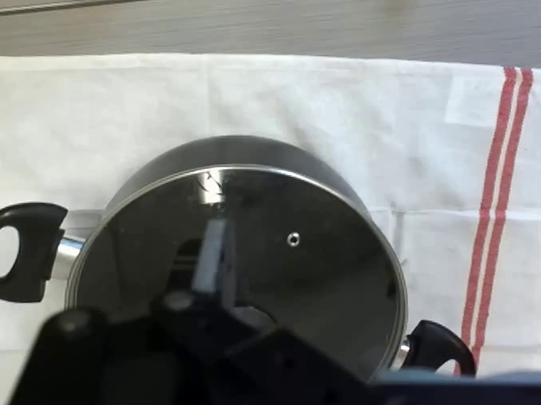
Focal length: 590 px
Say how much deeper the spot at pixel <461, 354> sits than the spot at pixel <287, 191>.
Depth difference is 66 millimeters.
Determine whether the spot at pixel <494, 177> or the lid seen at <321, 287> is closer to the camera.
The closer one is the lid seen at <321, 287>.
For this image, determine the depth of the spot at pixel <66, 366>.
100 millimeters, roughly.
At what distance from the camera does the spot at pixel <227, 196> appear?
394 millimeters.
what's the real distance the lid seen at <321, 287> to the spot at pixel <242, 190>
Roughly 89 millimeters in a straight line.
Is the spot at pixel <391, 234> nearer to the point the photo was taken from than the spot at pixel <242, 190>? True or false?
false
